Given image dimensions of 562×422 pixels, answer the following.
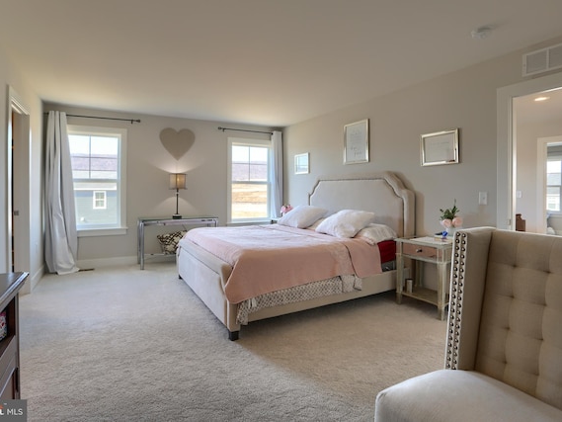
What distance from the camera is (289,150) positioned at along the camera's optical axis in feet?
20.1

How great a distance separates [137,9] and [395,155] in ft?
10.2

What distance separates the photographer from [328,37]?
2.60m

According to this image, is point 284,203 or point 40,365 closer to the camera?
point 40,365

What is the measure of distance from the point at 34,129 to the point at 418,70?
14.8 ft

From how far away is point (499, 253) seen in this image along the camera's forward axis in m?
1.37

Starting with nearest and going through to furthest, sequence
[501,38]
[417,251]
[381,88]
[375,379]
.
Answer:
[375,379], [501,38], [417,251], [381,88]

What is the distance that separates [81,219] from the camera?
16.2 ft

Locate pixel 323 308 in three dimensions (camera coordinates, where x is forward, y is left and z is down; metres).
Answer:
(3.28, -0.43, 0.99)

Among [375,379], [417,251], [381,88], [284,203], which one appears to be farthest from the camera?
[284,203]

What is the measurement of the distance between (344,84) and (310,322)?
2664 mm

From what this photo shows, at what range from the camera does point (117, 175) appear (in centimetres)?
510

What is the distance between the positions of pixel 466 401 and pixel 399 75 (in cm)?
323

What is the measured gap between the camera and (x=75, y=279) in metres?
4.24

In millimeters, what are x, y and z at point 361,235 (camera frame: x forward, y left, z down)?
(3522, -871, 268)

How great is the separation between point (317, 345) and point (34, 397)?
1.80 meters

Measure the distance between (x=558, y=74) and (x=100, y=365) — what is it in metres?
4.08

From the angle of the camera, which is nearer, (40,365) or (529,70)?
(40,365)

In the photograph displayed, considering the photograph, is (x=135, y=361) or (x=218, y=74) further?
(x=218, y=74)

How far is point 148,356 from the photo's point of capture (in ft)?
7.46

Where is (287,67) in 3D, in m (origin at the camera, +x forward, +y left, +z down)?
(3.24, -0.07, -1.44)

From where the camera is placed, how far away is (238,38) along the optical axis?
2606mm

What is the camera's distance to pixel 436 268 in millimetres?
3576
